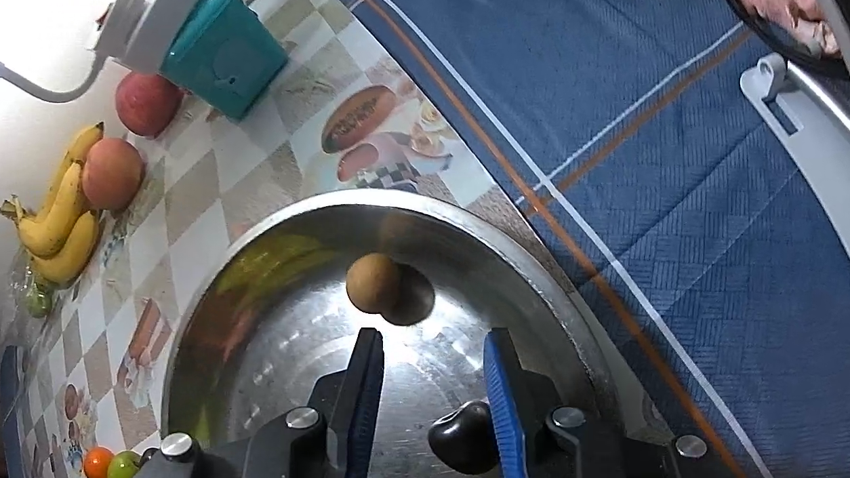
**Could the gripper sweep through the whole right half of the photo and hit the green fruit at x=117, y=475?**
no

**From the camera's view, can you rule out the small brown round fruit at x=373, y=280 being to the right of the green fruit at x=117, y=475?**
no

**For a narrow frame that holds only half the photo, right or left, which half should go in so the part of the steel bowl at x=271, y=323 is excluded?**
right

